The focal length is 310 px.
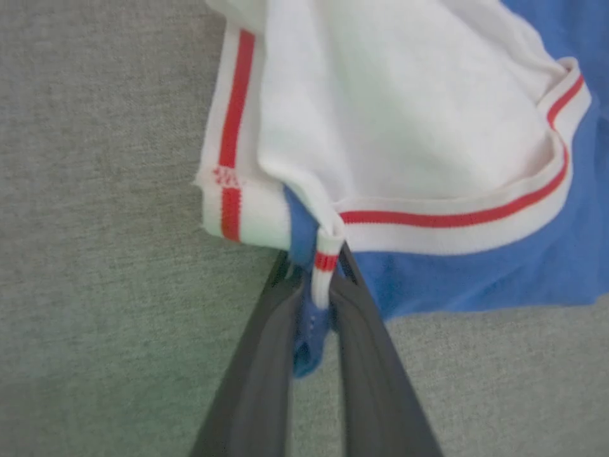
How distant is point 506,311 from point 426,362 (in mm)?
41

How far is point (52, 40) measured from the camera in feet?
0.31

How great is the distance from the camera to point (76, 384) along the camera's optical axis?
0.09 m

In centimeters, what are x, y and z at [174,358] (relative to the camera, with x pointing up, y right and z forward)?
(-4.1, -4.1, 9.9)

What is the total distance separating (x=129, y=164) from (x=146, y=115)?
17 millimetres

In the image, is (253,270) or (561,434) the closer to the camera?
(253,270)

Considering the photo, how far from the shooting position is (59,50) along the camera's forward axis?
3.78 inches

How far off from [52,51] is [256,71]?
6.7cm

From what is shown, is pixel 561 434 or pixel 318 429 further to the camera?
pixel 561 434

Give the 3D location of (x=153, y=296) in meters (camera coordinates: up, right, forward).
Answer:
(-0.022, -0.048, 0.098)

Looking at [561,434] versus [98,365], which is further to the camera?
[561,434]

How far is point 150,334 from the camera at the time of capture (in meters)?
0.10

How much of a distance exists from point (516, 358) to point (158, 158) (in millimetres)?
155

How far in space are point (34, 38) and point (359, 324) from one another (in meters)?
0.13

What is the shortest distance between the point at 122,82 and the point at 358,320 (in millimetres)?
104

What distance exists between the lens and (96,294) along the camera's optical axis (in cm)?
9.5

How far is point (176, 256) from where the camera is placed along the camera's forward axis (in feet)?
0.33

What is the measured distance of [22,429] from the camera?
0.298 ft

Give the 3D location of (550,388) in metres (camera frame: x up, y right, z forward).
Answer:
(-0.068, 0.104, 0.129)

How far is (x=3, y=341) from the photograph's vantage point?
0.09 metres

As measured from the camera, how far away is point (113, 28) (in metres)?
0.10
